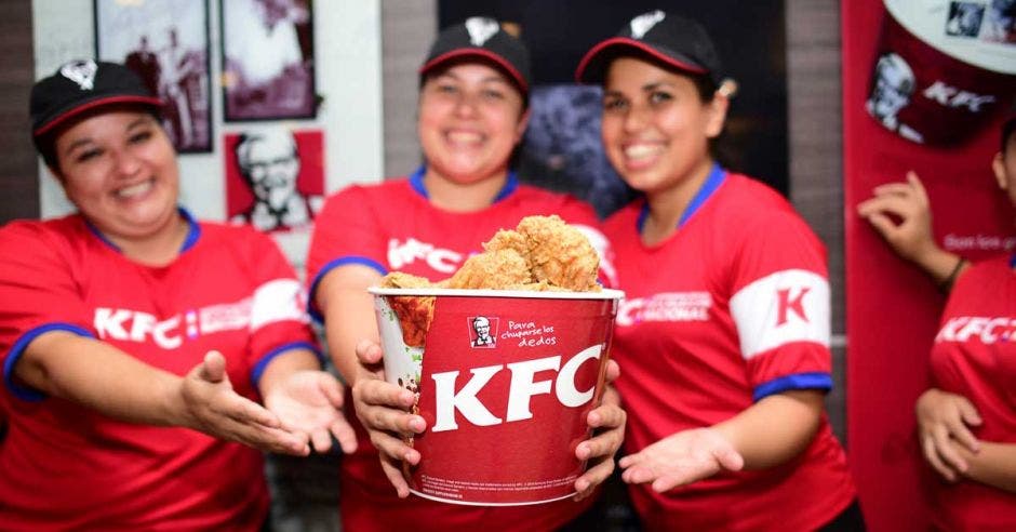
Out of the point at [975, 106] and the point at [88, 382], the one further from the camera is the point at [975, 106].
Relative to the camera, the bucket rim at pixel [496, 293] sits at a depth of 787 millimetres.
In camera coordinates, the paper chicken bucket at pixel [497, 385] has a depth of 820 millimetres.
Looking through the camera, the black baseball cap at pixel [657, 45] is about 1218 millimetres away.
